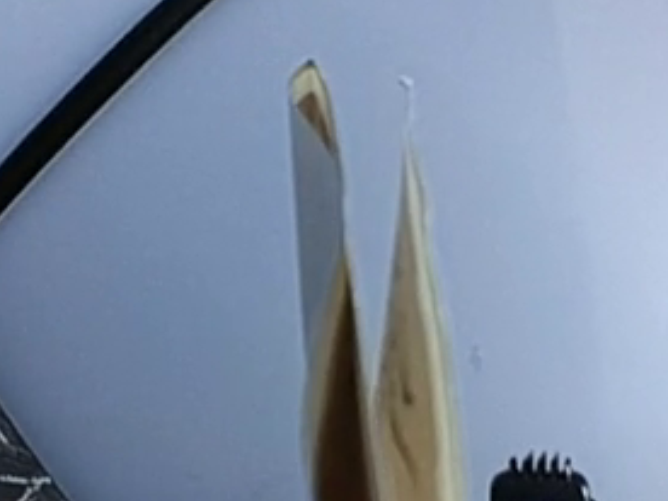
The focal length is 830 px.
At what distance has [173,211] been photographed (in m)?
0.883

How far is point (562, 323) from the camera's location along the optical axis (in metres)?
0.768

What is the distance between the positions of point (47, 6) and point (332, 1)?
30.4 cm

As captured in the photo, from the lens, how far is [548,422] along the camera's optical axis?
755 millimetres

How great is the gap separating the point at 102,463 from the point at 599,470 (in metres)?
0.513

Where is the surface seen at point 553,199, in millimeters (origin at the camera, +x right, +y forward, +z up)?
(213, 793, 52)

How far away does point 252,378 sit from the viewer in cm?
82.8

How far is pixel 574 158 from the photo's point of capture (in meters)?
0.795

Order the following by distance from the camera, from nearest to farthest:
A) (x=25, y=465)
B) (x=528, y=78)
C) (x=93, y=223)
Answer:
(x=25, y=465), (x=528, y=78), (x=93, y=223)

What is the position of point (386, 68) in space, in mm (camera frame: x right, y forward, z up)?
(54, 857, 190)

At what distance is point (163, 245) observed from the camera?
0.879 metres

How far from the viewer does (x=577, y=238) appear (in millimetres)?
780

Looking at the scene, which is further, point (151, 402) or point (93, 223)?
point (93, 223)

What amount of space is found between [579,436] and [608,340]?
0.314 feet

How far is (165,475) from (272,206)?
30.0cm

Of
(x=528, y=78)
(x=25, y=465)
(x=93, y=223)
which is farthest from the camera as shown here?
(x=93, y=223)

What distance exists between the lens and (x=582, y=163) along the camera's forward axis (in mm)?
792

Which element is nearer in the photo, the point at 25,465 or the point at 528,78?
the point at 25,465

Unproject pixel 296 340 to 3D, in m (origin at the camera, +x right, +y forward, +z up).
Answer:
(-0.037, 0.822, -0.089)

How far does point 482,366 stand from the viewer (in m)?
0.779

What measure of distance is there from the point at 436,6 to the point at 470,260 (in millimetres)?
277

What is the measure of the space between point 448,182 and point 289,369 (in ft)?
0.799
